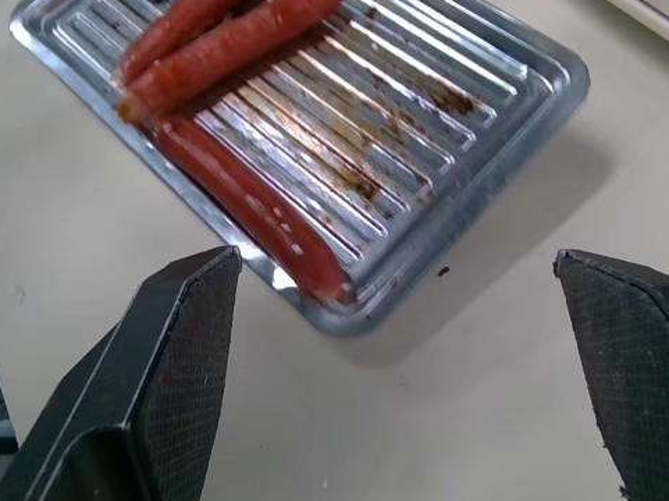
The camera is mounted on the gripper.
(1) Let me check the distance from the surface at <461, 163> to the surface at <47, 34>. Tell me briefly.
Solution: It comes to 23.5 cm.
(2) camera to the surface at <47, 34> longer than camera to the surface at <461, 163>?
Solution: Yes
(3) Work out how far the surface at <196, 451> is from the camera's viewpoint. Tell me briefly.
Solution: Looks like 7.4 cm.
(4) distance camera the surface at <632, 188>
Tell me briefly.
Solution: Depth: 22.7 cm.
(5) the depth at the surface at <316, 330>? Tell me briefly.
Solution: I'd say 20.2 cm.
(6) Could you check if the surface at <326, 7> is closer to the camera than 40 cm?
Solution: Yes
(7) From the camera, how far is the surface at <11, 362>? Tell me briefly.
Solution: 20.8 cm, roughly.
